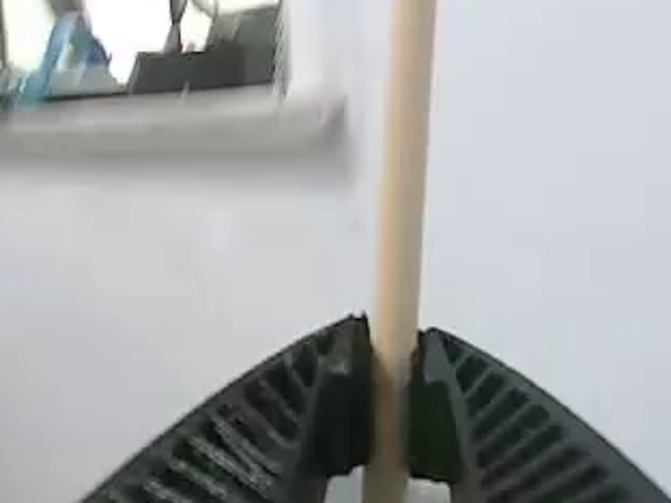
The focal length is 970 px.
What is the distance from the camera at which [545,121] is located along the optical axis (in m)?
0.560

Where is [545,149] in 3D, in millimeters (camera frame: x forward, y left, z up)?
(564, -124, 60)

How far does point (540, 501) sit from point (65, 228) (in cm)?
102.0

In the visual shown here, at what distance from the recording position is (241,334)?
850mm

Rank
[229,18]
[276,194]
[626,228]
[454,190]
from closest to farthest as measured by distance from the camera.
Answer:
1. [626,228]
2. [454,190]
3. [276,194]
4. [229,18]

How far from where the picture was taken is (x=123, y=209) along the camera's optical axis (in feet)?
3.171

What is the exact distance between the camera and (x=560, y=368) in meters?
0.586

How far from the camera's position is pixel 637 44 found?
1.654 feet

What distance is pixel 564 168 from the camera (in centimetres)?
55.6

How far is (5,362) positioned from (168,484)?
1.218m

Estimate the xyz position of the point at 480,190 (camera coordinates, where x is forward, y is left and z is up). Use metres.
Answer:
(0.606, -0.091, 0.038)

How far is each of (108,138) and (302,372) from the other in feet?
2.884

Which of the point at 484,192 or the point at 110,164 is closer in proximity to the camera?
the point at 484,192

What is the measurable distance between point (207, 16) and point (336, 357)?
889 millimetres

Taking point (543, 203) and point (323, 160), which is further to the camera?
point (323, 160)

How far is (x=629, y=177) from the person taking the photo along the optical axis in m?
0.525

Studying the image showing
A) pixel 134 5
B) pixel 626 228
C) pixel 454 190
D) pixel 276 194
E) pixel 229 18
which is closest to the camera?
pixel 626 228

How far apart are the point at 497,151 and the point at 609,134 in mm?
82

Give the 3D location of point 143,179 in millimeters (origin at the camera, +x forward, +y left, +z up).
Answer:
(927, 177, 68)

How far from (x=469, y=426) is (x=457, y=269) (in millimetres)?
536

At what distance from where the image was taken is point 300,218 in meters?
0.758

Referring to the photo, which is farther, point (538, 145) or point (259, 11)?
point (259, 11)

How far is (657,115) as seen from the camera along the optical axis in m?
0.505
